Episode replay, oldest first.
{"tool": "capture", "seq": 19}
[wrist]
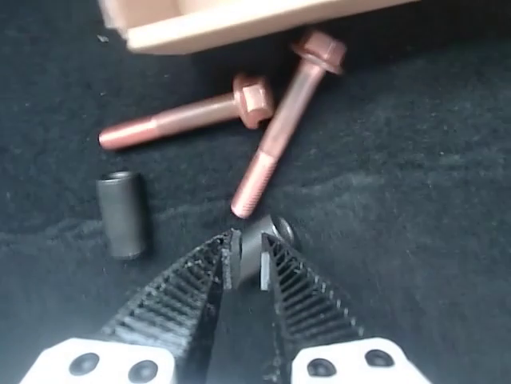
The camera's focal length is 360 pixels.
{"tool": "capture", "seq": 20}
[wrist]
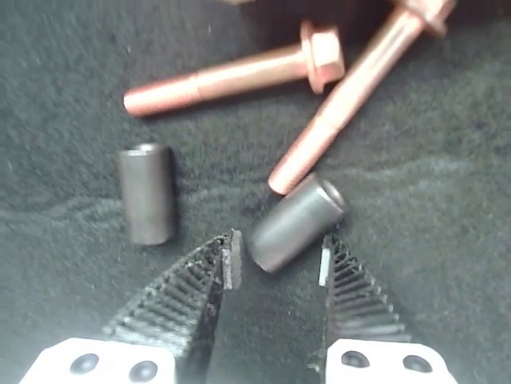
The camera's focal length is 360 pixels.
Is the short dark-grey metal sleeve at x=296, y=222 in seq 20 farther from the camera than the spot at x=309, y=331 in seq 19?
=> Yep.
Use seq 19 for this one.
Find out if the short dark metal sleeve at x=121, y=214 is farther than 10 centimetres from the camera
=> Yep.
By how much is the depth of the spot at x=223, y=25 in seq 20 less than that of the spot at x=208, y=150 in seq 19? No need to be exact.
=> 3 centimetres.
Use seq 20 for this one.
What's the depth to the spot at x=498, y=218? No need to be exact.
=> 12 centimetres.
